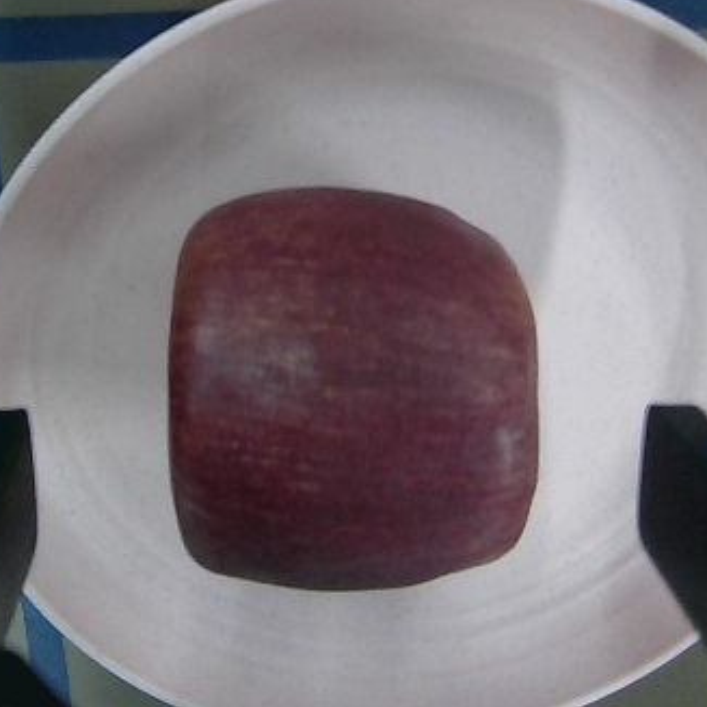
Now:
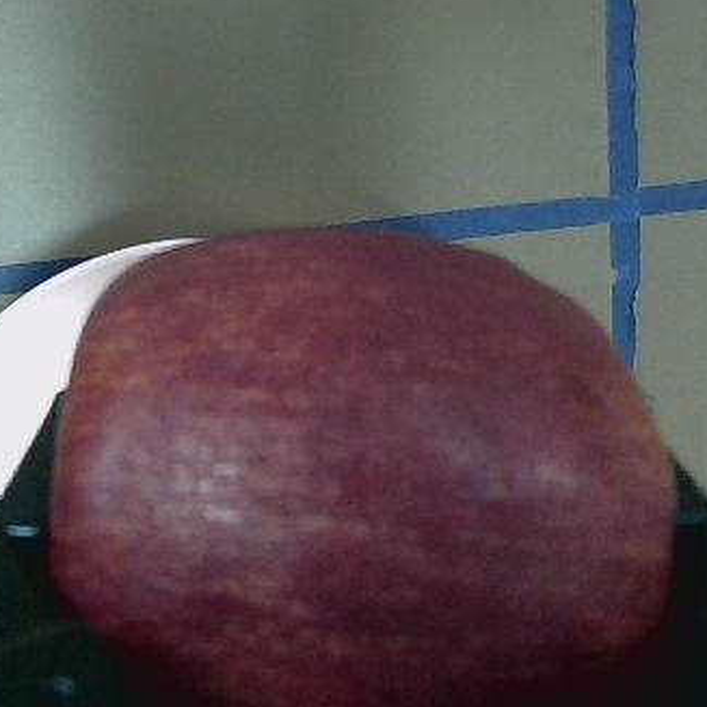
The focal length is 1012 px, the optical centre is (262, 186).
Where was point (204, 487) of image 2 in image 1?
moved
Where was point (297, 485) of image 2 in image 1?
moved
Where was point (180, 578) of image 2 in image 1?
moved
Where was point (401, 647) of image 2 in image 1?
moved
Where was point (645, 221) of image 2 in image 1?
out of view
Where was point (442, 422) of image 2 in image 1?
moved
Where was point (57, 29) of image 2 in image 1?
out of view
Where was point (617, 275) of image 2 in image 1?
out of view
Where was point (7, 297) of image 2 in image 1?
[126, 65]
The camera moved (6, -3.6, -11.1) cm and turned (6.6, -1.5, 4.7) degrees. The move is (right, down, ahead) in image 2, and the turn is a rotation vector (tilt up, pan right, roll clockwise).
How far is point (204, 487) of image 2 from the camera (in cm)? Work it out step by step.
Same point in image 1: it moved, so can't triangulate
Depth: about 10.2 cm
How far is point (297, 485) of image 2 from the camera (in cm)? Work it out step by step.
Same point in image 1: it moved, so can't triangulate
Depth: about 10.1 cm
